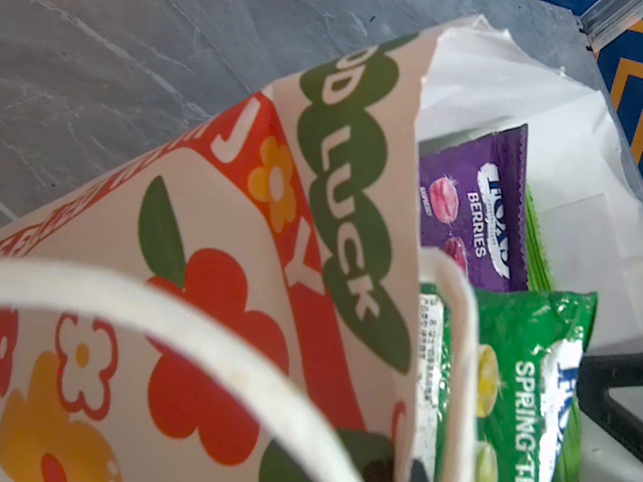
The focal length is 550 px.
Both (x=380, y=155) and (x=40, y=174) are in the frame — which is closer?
(x=380, y=155)

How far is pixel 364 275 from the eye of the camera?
0.334ft

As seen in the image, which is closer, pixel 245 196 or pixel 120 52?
pixel 245 196

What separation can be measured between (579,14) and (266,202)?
80.6 cm

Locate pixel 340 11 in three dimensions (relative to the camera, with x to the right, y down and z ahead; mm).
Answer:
(19, -205, 504)

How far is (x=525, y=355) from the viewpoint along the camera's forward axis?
15.3cm

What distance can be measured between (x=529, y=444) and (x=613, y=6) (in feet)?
2.505

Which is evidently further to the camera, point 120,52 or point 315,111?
point 120,52

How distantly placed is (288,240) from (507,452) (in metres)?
0.087

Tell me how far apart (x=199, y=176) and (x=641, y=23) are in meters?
0.800

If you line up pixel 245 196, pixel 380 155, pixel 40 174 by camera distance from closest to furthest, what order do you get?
pixel 380 155, pixel 245 196, pixel 40 174

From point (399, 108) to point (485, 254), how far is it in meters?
0.116

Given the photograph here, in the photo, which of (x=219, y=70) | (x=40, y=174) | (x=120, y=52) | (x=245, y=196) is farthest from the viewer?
(x=219, y=70)

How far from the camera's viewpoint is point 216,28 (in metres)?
0.437

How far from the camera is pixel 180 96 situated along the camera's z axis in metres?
0.405

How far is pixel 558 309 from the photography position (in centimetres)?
15.6

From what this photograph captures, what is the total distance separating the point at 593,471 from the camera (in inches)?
8.26

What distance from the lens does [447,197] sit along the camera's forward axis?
0.670ft

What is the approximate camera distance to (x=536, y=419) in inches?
5.94

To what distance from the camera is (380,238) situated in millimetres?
100

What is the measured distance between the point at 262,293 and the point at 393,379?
4.0cm

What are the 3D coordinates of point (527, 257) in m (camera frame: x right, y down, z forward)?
(0.083, 0.006, 0.211)

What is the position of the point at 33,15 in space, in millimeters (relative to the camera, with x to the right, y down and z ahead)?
(-187, -142, 378)
